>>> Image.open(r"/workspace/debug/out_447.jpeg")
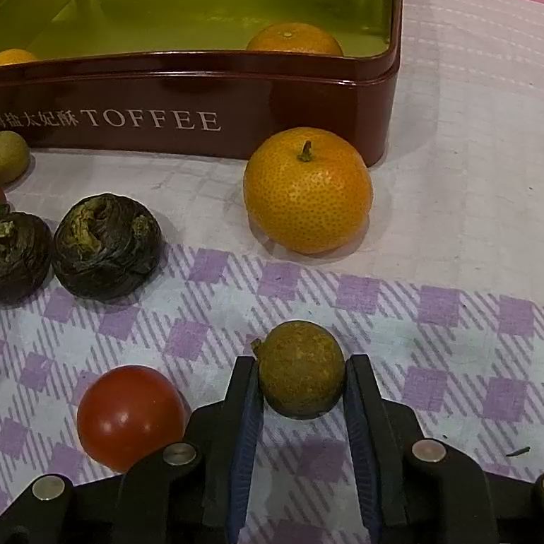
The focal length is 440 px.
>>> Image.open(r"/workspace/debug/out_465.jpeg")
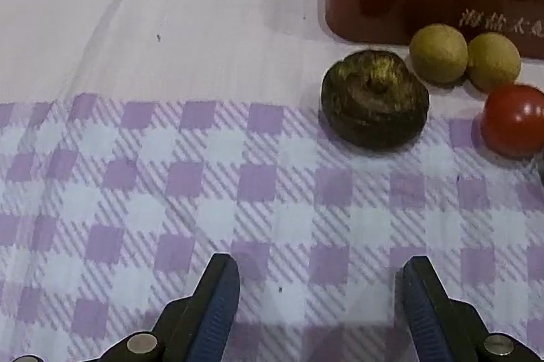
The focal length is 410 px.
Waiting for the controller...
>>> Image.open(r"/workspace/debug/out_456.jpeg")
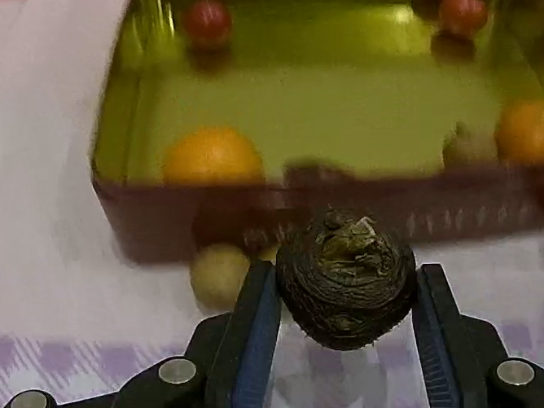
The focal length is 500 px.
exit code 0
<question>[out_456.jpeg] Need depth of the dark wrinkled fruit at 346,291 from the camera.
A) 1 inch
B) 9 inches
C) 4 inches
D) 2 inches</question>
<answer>C) 4 inches</answer>
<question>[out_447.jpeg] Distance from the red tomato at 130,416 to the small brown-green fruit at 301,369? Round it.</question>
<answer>2 inches</answer>
